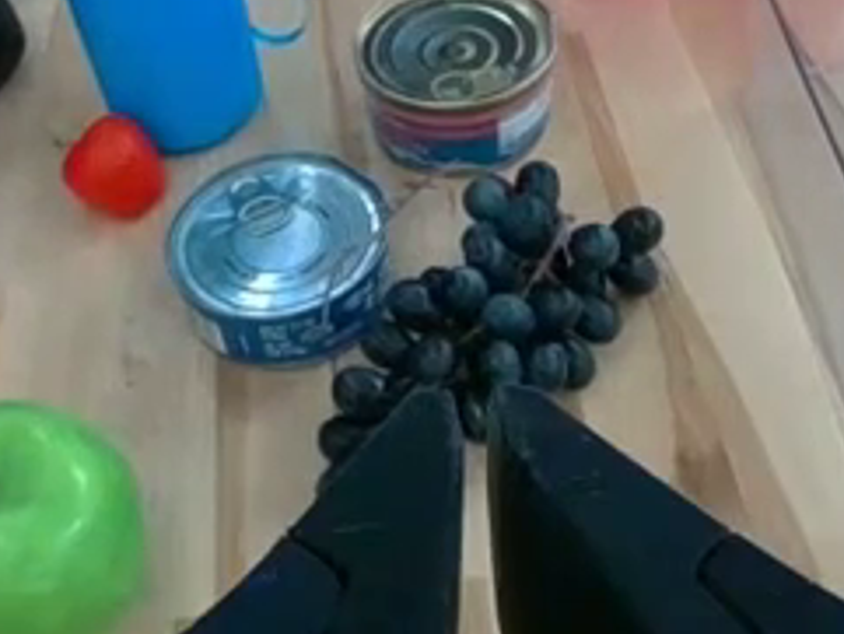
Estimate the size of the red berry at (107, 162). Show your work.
Real size ≈ 3.9 cm
Edge pixels: (83, 138), (150, 205)
Size in pixels = √((150 - 83)² + (205 - 138)²) = 95 px
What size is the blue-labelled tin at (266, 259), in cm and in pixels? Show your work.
Real size ≈ 8.0 cm
Edge pixels: (169, 259), (383, 259)
Size in pixels = 383 - 169 = 214 px
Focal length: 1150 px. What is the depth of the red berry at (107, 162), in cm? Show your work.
Depth = focal length × real size / size in pixels = 1150 × 3.9 / 95 = 47.2 cm
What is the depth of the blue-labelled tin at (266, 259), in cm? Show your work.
Depth = focal length × real size / size in pixels = 1150 × 8.0 / 214 = 43.0 cm
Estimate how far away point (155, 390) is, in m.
0.43
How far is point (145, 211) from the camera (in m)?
0.49
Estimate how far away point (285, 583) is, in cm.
6.9
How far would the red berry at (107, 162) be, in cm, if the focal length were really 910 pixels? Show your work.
Depth = focal length × real size / size in pixels = 910 × 3.9 / 95 = 37.4 cm
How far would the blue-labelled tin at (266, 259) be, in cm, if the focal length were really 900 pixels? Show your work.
Depth = focal length × real size / size in pixels = 900 × 8.0 / 214 = 33.6 cm
